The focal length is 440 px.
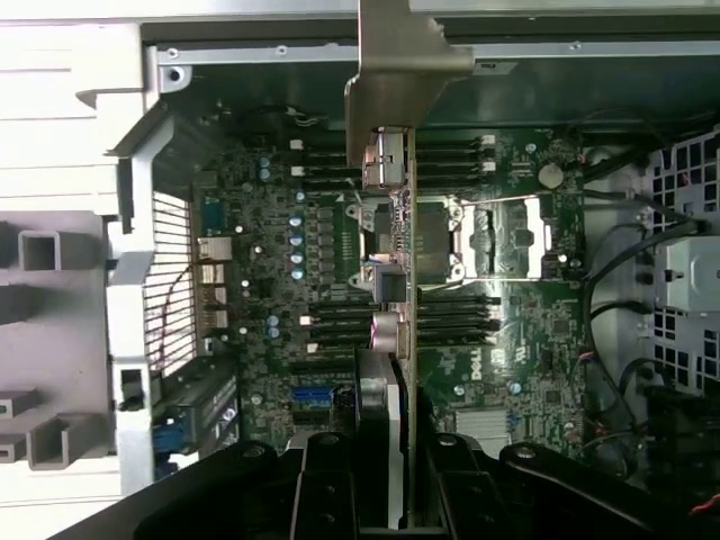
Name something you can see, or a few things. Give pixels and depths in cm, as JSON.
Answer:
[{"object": "gpu", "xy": [396, 68], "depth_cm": 9.4}, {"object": "CPU socket", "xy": [495, 241], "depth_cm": 35.3}, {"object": "motherboard", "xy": [260, 225], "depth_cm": 35.1}]

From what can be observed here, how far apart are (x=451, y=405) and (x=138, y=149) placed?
288 mm

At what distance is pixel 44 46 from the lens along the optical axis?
359 millimetres

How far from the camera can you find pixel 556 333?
361 millimetres

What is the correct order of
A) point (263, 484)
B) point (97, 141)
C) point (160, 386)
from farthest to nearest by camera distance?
point (160, 386) → point (97, 141) → point (263, 484)

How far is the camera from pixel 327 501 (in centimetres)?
8.0

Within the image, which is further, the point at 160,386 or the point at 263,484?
the point at 160,386

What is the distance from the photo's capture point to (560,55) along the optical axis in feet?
0.68

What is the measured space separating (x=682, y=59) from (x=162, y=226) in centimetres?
29.2

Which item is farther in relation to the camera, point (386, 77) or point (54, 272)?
point (54, 272)

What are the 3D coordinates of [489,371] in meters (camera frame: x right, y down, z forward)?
(0.107, 0.079, 0.361)

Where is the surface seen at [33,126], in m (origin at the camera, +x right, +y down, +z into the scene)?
(-0.269, -0.123, 0.361)

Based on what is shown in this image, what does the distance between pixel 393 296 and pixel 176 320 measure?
0.20 m

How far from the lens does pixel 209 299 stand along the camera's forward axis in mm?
336

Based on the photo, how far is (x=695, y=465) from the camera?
29.6cm

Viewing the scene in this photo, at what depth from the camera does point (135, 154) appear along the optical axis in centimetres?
21.5

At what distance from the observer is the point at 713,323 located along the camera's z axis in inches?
12.24

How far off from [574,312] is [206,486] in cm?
34.4
